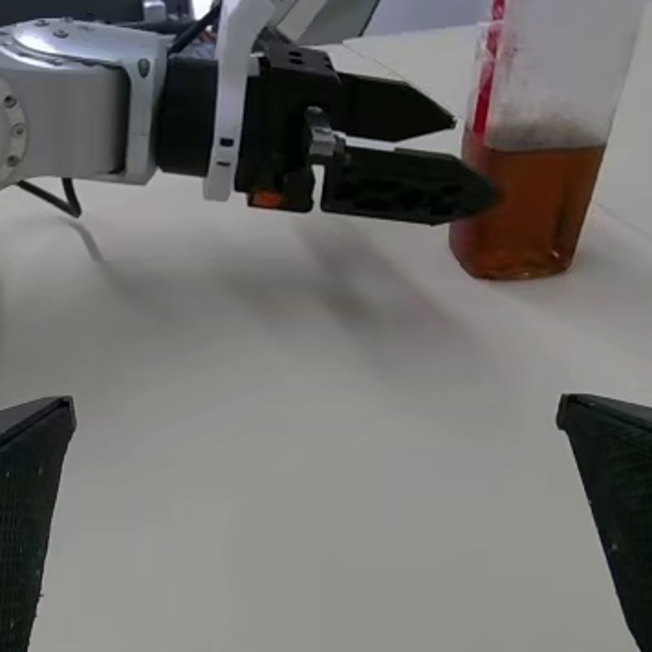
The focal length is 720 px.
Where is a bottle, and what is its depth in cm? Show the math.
Pixel: (557, 39)
Opposite edges: (478, 79), (616, 108)
Apparent size = √((616 − 478)² + (108 − 79)²) = 141 px
Real size ≈ 6.2 cm
Depth = focal length × real size / apparent size = 720 × 6.2 / 141 = 31.7 cm
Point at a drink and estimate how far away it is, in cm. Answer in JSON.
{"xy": [524, 240], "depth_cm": 34.2}
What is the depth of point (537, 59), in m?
0.295
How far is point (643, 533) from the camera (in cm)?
8.3
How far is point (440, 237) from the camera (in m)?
0.389
